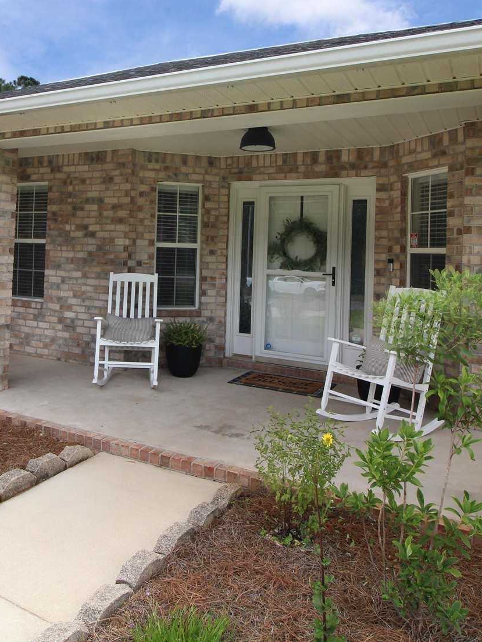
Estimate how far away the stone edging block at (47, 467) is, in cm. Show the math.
Edge pixels: (31, 473), (61, 458)
Actual span ≈ 20.5 cm
Apparent span = sqrt((61 - 31)^2 + (473 - 458)^2) = 34 px
Focal length ≈ 530 px
Distance = focal length * actual span / apparent span = 530 * 20.5 / 34 = 319.6 cm
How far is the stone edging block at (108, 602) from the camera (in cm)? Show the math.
Edge pixels: (85, 624), (126, 584)
Actual span ≈ 21.2 cm
Apparent span = sqrt((126 - 85)^2 + (624 - 584)^2) = 57 px
Distance = focal length * actual span / apparent span = 530 * 21.2 / 57 = 197.1 cm
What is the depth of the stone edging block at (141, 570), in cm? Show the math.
Edge pixels: (120, 583), (159, 553)
Actual span ≈ 20.2 cm
Apparent span = sqrt((159 - 120)^2 + (583 - 553)^2) = 49 px
Distance = focal length * actual span / apparent span = 530 * 20.2 / 49 = 218.5 cm
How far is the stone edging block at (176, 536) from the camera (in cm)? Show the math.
Edge pixels: (155, 552), (190, 523)
Actual span ≈ 20.5 cm
Apparent span = sqrt((190 - 155)^2 + (552 - 523)^2) = 45 px
Distance = focal length * actual span / apparent span = 530 * 20.5 / 45 = 241.4 cm
